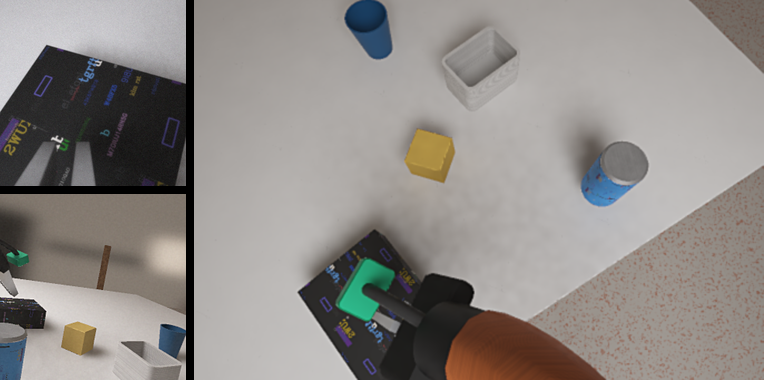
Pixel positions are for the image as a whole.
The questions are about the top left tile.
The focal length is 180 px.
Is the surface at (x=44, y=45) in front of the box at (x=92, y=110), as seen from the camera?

No.

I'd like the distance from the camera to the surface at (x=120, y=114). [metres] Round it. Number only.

0.14

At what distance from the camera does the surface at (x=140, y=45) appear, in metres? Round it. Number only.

0.24

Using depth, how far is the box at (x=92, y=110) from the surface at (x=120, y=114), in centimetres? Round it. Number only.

2

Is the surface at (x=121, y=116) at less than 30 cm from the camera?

Yes.

